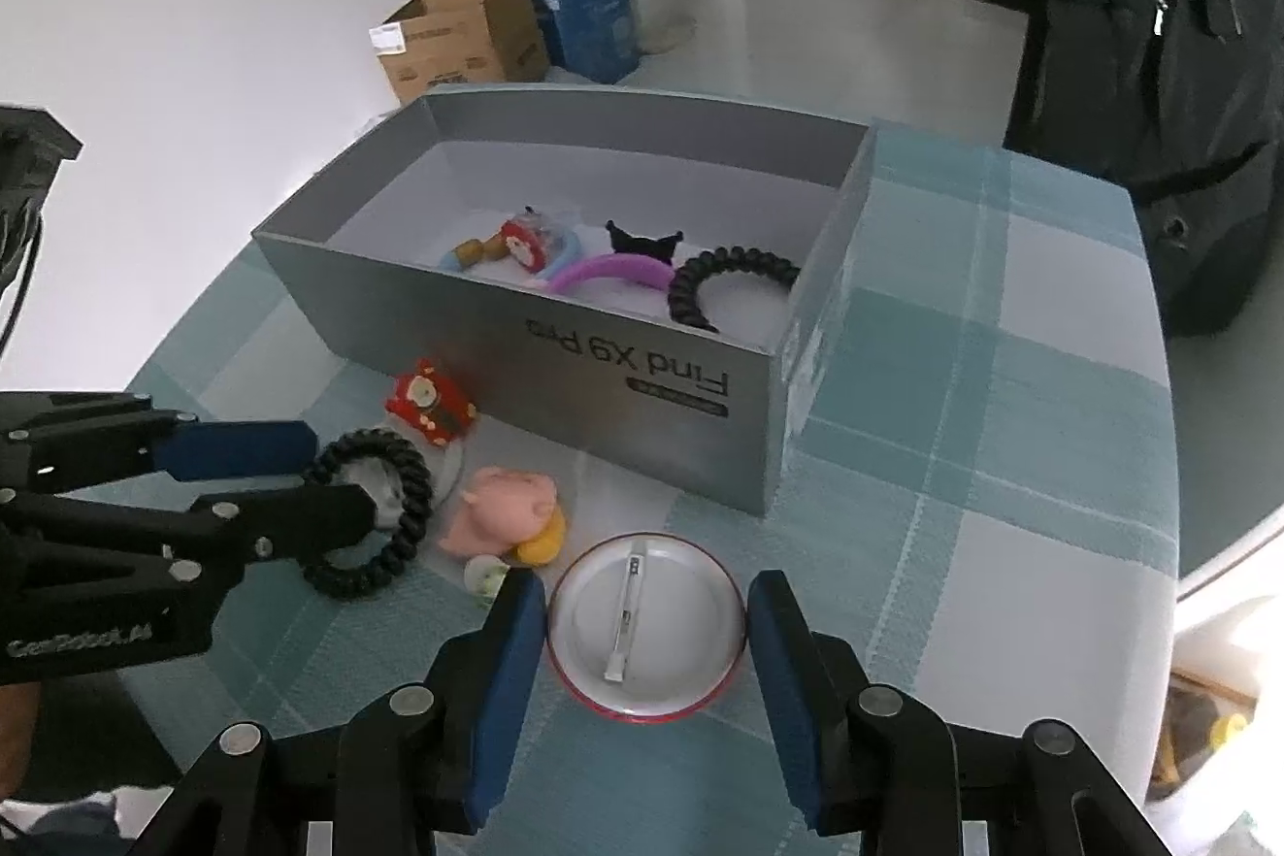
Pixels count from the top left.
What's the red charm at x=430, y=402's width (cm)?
Approximately 1.8 centimeters.
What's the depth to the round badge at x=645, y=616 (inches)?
About 4.7 inches.
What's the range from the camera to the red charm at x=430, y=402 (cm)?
16.5 centimeters from the camera.
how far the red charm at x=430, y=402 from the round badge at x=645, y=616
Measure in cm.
9.0 centimeters or so.
